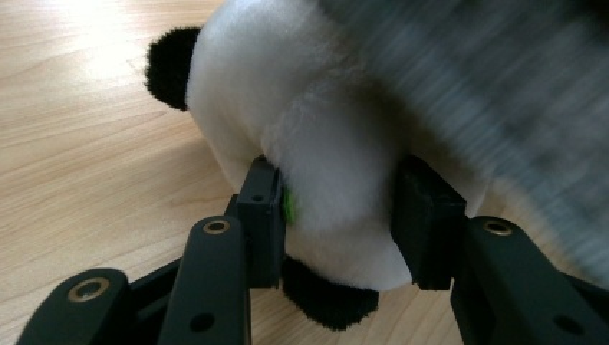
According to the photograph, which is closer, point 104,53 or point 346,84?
point 346,84

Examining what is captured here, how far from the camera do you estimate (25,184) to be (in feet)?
0.45

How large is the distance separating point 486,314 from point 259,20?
0.09 metres

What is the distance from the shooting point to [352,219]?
0.275ft

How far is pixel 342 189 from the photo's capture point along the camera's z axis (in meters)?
0.08

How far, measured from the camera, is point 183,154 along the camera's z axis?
0.560ft

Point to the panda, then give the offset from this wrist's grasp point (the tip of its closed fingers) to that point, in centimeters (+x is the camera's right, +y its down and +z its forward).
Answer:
(287, 86), offset (-1.4, -2.5, -2.8)

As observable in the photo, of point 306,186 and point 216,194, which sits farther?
point 216,194

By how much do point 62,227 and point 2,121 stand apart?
0.07m

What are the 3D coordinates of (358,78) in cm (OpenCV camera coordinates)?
(1.4, -2.5, 8.4)

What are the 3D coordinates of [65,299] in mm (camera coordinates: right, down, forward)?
(-40, 21, 52)

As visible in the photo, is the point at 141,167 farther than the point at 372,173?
Yes

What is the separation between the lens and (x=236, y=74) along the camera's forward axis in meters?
0.09

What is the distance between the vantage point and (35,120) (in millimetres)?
157

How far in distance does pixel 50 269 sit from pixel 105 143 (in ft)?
0.22

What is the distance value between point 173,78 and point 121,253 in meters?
0.08

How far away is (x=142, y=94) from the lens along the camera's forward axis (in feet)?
0.61

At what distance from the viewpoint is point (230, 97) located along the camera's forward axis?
3.64 inches
